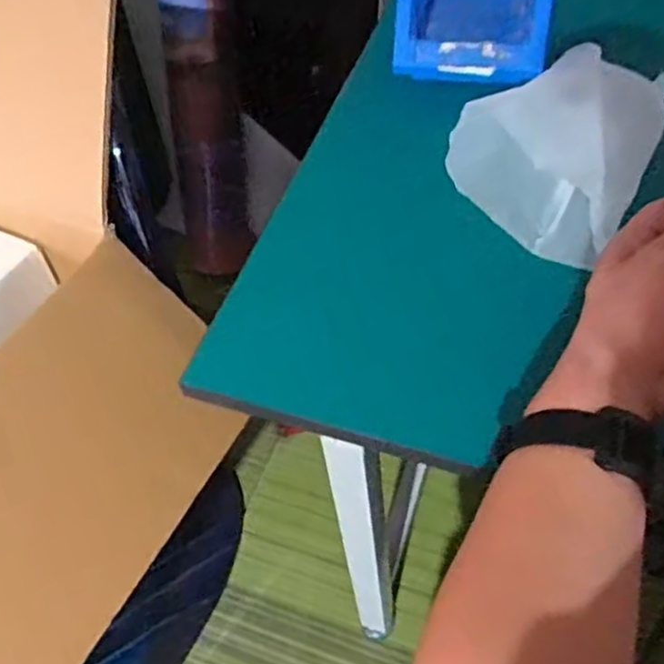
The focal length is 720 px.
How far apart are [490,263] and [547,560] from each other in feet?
0.866

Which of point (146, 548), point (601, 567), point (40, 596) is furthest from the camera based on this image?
point (146, 548)

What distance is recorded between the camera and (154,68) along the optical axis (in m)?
1.277

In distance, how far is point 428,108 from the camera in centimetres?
58.4

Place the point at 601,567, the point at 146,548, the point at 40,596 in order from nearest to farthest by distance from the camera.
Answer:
1. the point at 601,567
2. the point at 40,596
3. the point at 146,548

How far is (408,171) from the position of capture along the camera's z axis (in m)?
0.566

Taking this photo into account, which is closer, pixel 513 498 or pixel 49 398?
pixel 513 498

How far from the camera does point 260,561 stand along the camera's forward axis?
3.611ft

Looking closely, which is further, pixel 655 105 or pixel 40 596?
pixel 655 105

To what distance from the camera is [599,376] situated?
1.220ft

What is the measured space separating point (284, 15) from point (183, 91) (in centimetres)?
21.6

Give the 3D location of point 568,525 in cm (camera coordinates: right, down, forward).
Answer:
(10.6, 8.7, 32.1)

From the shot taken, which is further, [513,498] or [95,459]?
[95,459]

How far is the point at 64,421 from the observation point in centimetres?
52.5

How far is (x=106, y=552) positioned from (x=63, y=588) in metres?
0.038

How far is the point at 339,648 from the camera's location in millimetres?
1000

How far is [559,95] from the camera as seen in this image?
0.532 m

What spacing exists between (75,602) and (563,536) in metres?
0.352

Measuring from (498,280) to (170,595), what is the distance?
784mm

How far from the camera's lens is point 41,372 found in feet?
1.708

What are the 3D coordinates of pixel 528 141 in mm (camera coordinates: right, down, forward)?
(137, -132, 510)

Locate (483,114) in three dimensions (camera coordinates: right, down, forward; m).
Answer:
(0.107, -0.153, 0.518)

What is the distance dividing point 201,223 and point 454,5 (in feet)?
2.657
